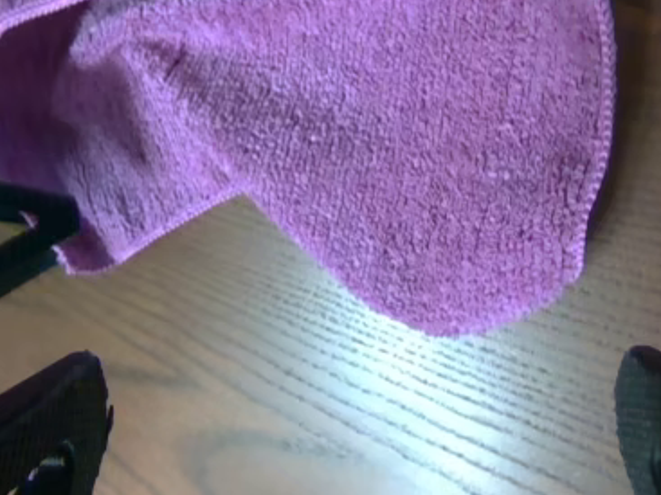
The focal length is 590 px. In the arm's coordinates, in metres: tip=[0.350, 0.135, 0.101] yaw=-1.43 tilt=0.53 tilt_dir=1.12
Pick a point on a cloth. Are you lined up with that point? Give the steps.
Cloth: pixel (343, 67)
Spot straight below the gripper: (486, 261)
Error right in the picture: about -0.057 m
Error up in the picture: about 0.059 m
Picture right, in the arm's axes = (cos(yaw), sin(yaw)) = (cos(-1.43), sin(-1.43)) = (0.140, -0.990)
Picture up, in the arm's axes = (-sin(yaw), cos(yaw)) = (0.990, 0.140)
Move = error right * picture right + error up * picture up = -0.057 * (0.140, -0.990) + 0.059 * (0.990, 0.140) = (0.050, 0.065) m
Target = tip + move = (0.350, 0.135) + (0.050, 0.065) = (0.400, 0.200) m
Distance to move = sqrt(0.050^2 + 0.065^2) = 0.082 m
Lined up (within 0.02 m)? 0.082 >= 0.02, so no
